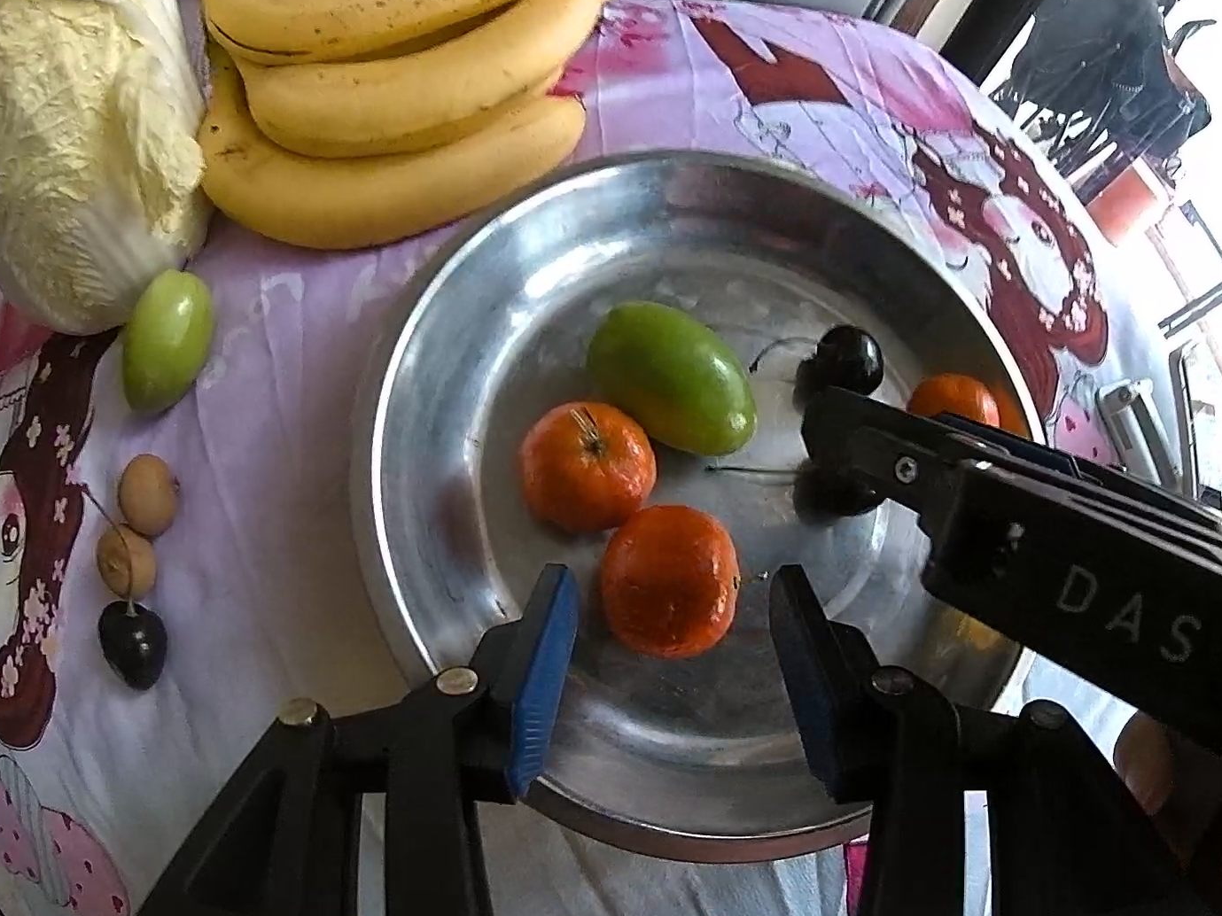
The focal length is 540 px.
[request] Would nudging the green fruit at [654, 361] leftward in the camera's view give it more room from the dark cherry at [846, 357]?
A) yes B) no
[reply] A
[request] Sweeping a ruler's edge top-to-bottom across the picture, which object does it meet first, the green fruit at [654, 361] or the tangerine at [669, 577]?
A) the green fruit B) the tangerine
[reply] A
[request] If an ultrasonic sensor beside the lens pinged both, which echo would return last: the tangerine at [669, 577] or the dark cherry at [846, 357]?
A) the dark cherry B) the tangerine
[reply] A
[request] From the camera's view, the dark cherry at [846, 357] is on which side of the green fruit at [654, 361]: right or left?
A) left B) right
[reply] B
